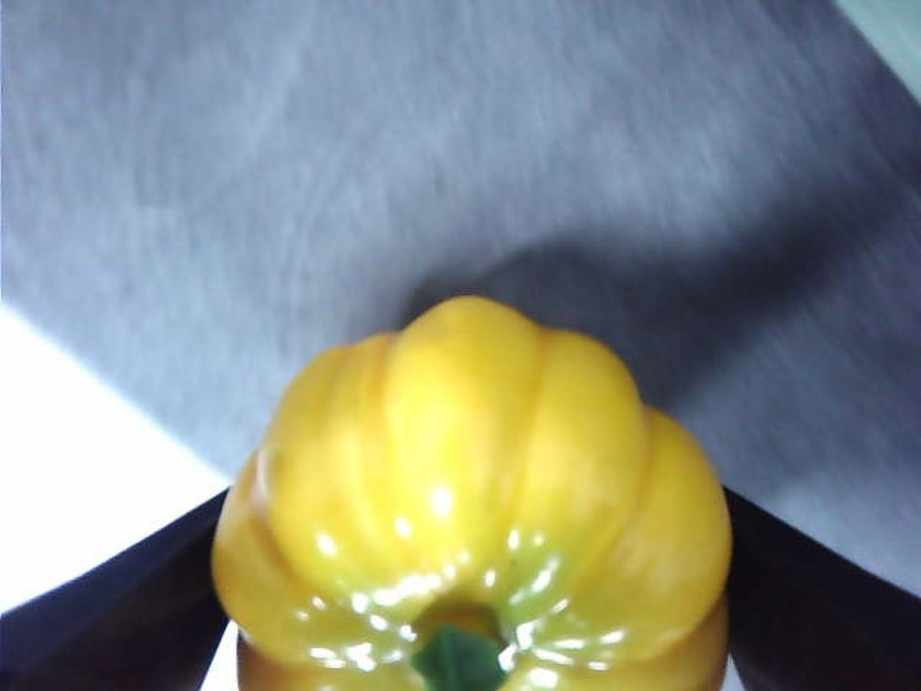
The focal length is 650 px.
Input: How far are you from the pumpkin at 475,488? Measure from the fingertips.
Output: 4.4 cm
